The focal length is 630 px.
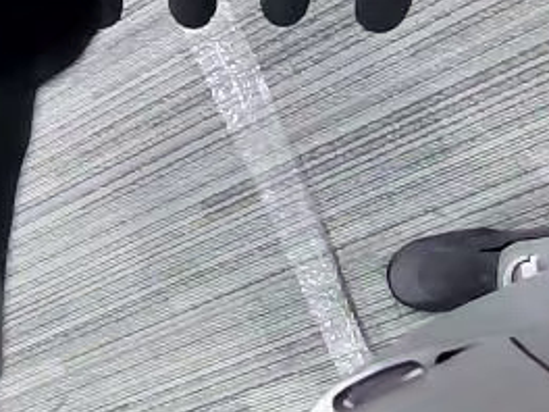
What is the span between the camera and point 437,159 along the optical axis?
571 mm

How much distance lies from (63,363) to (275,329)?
0.235 m

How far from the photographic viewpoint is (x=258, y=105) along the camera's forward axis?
1.981 ft

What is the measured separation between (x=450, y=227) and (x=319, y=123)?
14.4 cm

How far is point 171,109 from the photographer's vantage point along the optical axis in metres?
0.625

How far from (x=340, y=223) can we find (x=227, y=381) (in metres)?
0.188

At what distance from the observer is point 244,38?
60.3 centimetres

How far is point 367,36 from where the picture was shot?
1.896 ft

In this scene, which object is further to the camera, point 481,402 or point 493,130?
point 493,130

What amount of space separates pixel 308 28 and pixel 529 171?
0.739 feet

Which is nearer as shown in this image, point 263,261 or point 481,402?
point 481,402

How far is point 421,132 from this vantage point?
573mm

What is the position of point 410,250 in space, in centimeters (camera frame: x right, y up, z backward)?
(11.4, -3.6, -56.8)

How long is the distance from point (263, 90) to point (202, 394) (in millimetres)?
301

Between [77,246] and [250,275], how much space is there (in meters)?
0.190

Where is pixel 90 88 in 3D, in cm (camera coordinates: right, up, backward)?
(-19.6, 12.6, -64.5)

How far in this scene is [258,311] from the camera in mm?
614

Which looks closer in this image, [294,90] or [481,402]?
[481,402]

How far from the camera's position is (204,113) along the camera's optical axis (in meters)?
0.617

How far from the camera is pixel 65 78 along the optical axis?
65.1 centimetres

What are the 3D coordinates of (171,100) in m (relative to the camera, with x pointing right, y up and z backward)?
(-0.105, 0.107, -0.625)
